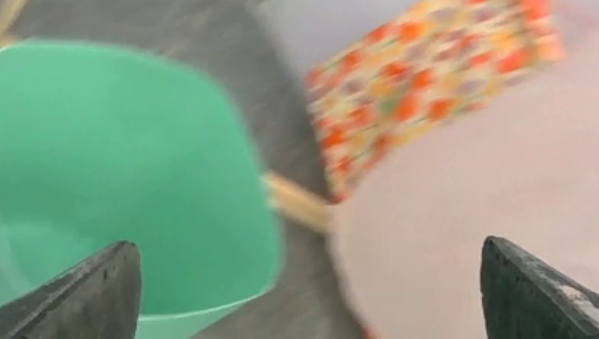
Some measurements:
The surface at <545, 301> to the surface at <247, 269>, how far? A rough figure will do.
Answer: Around 16 inches.
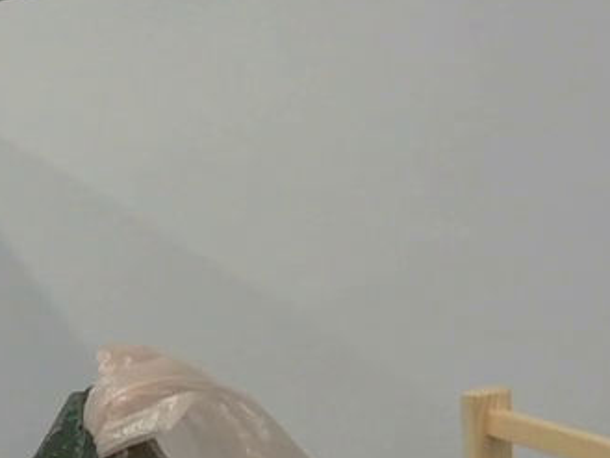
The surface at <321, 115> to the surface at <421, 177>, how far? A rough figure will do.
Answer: Around 3 inches.
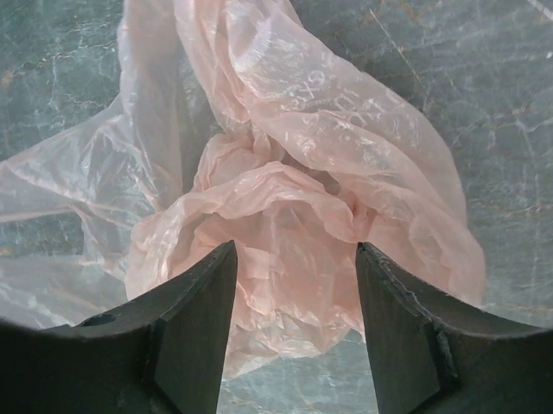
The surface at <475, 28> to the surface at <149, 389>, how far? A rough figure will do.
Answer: Around 11 inches.
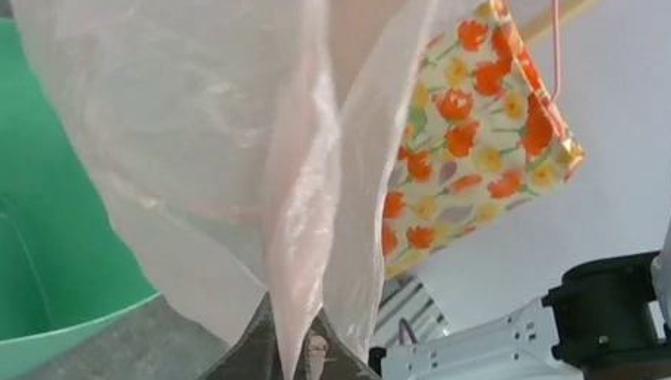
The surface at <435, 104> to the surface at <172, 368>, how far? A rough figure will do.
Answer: Around 16 inches.
